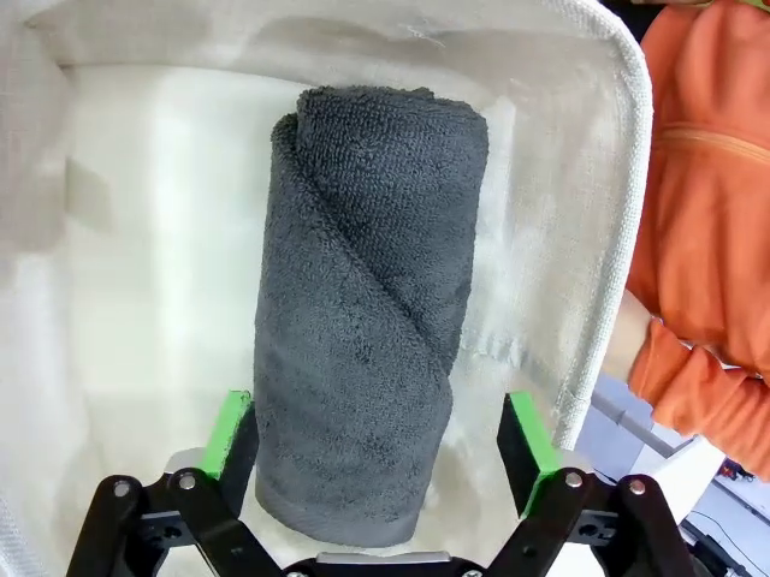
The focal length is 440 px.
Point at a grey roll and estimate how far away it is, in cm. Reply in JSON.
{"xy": [361, 301], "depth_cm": 14.9}
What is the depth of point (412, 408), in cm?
17.1
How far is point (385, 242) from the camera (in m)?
0.145
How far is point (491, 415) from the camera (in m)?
0.206
